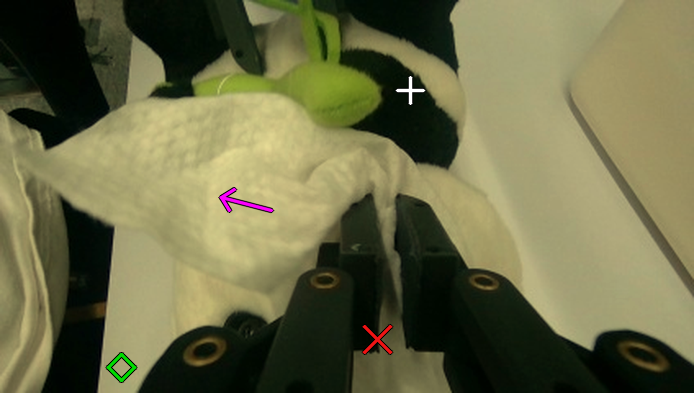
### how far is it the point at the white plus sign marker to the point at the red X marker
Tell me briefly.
Somewhere around 101 millimetres.

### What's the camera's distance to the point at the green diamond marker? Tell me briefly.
The depth is 181 millimetres.

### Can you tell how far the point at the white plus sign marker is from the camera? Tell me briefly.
Roughly 143 millimetres from the viewpoint.

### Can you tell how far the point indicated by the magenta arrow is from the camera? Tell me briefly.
98 millimetres, roughly.

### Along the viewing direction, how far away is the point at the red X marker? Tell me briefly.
77 millimetres from the camera.

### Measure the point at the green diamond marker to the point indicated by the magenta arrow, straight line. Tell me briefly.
Around 145 millimetres, point to point.

